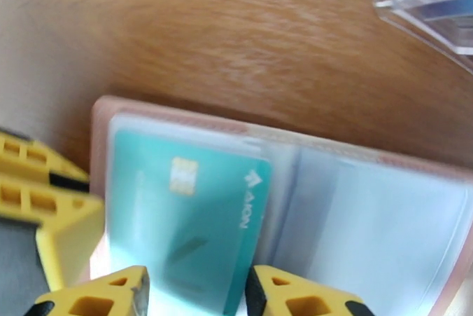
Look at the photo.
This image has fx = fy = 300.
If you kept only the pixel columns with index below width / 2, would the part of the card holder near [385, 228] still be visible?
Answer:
no
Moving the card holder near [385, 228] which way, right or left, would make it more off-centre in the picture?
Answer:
right
